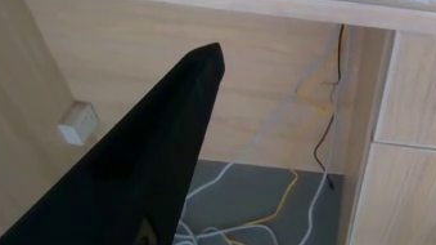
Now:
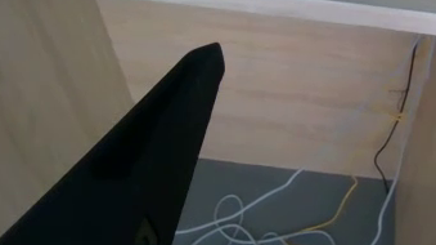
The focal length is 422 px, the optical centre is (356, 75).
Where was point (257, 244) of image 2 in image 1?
[196, 238]
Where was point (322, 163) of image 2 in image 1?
[269, 157]
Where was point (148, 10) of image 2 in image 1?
[74, 4]
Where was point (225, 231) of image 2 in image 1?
hidden
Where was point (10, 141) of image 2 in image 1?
out of view
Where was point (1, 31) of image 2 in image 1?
out of view
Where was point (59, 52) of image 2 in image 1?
out of view
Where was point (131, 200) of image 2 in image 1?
on the gripper
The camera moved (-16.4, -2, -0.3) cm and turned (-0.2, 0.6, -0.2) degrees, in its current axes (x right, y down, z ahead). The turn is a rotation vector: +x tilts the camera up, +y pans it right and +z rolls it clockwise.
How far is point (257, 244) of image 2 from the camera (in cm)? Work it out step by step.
Match in image 1: (196, 238)
Lens distortion: small
Without the rotation = (196, 238) rotated by (0.2, -0.6, 0.2) degrees = (191, 236)
Parallax in x = 191 - 257 = -66 px
Pixels from centre = 191 - 356 = -165 px
Depth = (focal length * move right - pixels from centre * move ahead) / parallax = (422 * (-16.4) - (-165) * (-0.3)) / (-66) = (-6920.8 - 49.5) / (-66) = -6970.3 / (-66) = 105.6 cm
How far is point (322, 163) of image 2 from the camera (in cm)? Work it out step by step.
Match in image 1: (269, 157)
Lens distortion: small
Without the rotation = (269, 157) rotated by (0.2, -0.6, 0.2) degrees = (264, 155)
Parallax in x = 264 - 322 = -58 px
Pixels from centre = 264 - 356 = -92 px
Depth = (focal length * move right - pixels from centre * move ahead) / parallax = (422 * (-16.4) - (-92) * (-0.3)) / (-58) = (-6920.8 - 27.6) / (-58) = -6948.4 / (-58) = 119.8 cm
